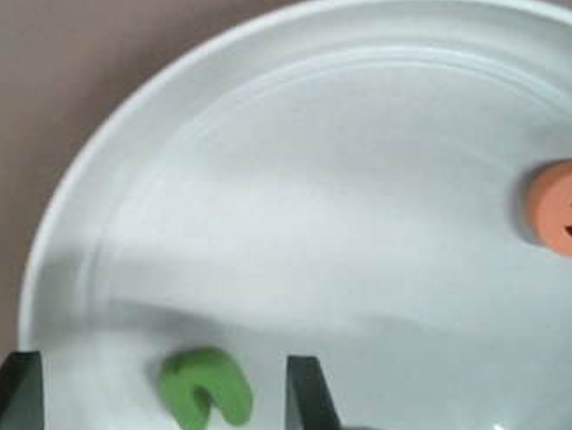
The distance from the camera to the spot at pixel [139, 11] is 172 millimetres.
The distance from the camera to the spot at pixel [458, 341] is 206 millimetres.
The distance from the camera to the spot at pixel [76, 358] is 193 millimetres.
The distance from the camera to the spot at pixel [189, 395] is 202 millimetres.
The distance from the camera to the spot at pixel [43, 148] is 184 millimetres.
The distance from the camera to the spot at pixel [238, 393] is 202 millimetres.
